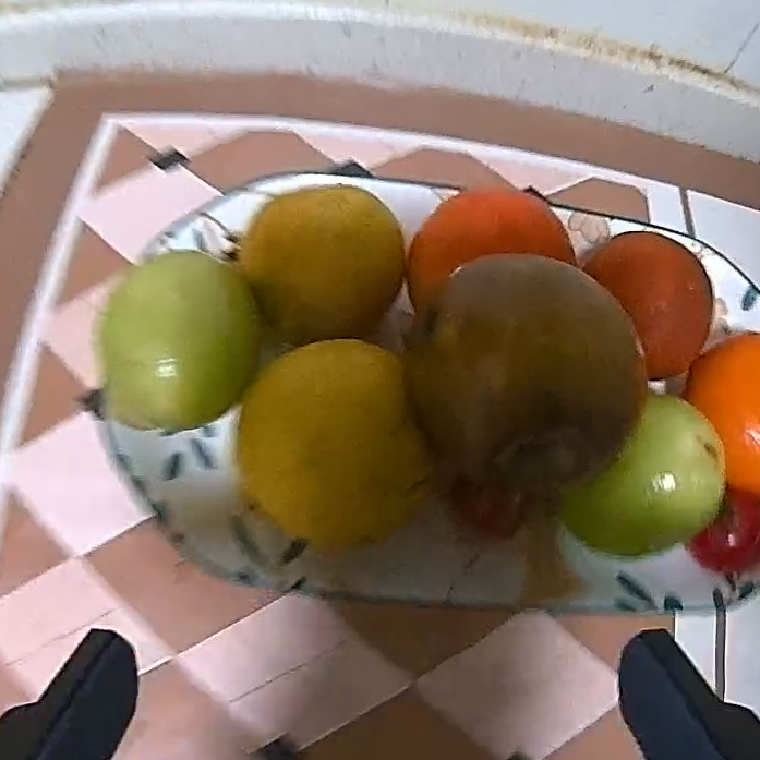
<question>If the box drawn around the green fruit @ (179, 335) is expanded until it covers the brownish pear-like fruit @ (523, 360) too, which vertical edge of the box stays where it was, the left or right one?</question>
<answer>left</answer>
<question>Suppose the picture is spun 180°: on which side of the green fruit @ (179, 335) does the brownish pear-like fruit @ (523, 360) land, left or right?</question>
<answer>left</answer>
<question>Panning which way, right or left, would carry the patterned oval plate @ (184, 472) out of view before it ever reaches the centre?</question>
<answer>right</answer>
